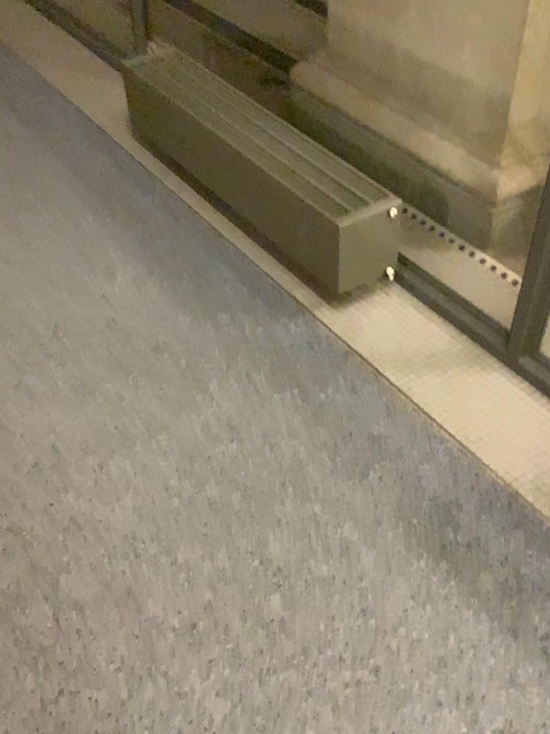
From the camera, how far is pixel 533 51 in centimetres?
209

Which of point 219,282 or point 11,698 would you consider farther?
point 219,282

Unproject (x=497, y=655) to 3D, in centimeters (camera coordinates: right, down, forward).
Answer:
(39, 51, 144)

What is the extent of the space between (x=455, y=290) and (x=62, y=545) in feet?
3.98

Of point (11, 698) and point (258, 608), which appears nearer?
point (11, 698)

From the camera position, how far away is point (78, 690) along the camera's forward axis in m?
1.40

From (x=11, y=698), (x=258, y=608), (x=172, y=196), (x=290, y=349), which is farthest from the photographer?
(x=172, y=196)

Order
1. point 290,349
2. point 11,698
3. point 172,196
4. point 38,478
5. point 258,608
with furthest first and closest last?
1. point 172,196
2. point 290,349
3. point 38,478
4. point 258,608
5. point 11,698

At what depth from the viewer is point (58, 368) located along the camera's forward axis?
6.67 ft

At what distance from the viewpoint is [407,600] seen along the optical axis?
152cm

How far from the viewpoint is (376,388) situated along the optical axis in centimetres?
196

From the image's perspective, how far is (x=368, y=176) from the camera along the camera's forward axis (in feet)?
8.96

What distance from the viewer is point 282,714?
1368 mm

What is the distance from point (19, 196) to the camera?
266 cm

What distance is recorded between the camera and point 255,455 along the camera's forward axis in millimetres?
1811

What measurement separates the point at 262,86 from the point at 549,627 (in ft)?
8.33

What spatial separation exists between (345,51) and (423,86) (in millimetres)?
441

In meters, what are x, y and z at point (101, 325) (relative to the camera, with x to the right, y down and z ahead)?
(-0.45, -0.11, 2.16)

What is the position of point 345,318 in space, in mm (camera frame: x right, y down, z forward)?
(181, -127, 2142)

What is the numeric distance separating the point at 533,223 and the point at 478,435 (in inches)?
18.8

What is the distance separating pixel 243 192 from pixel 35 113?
1119mm

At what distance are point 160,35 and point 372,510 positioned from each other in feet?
8.96

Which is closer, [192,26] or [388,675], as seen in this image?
[388,675]
